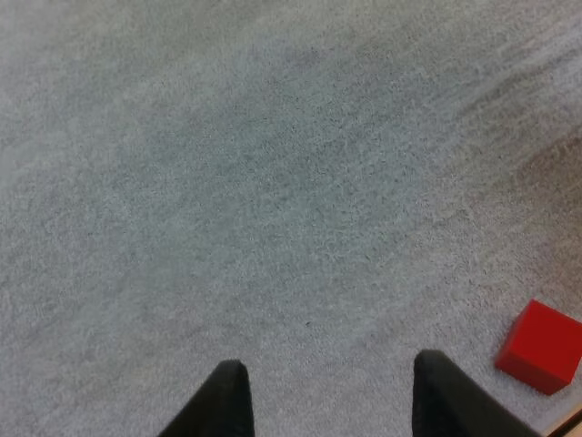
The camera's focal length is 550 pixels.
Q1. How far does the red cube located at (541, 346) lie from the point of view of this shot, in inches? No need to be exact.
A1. Roughly 13 in from the viewpoint.

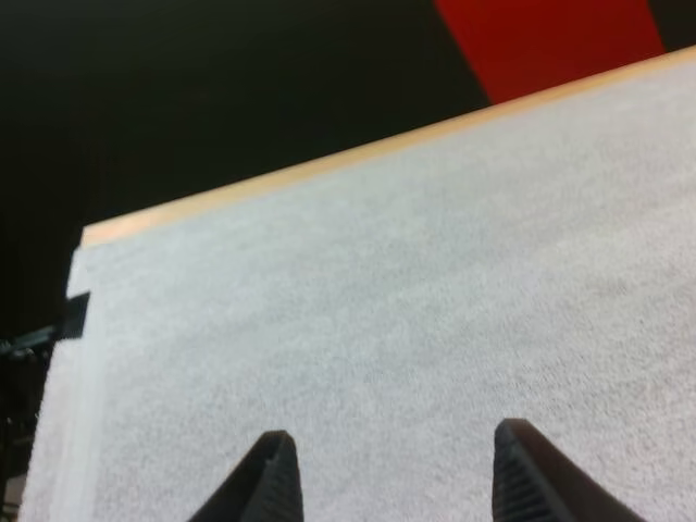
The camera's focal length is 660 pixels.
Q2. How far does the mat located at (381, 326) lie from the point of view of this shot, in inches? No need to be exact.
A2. Roughly 21 in from the viewpoint.

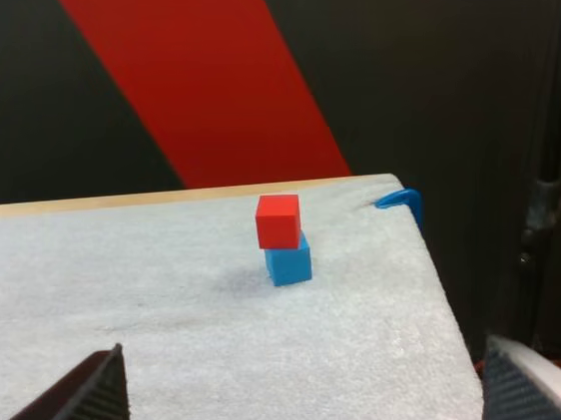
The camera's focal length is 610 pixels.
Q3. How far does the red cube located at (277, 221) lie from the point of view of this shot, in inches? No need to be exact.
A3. Roughly 23 in from the viewpoint.

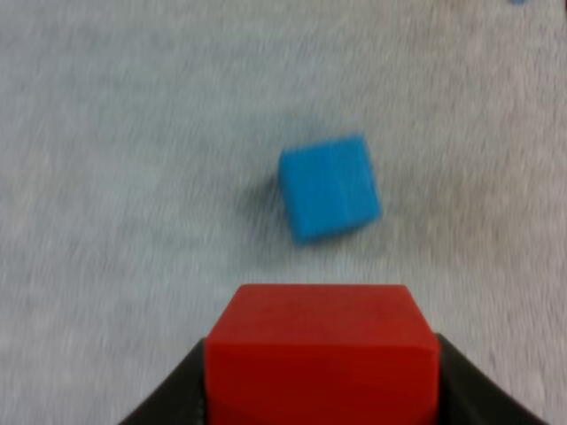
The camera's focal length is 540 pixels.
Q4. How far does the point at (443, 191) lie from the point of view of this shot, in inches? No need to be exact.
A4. Roughly 12 in from the viewpoint.

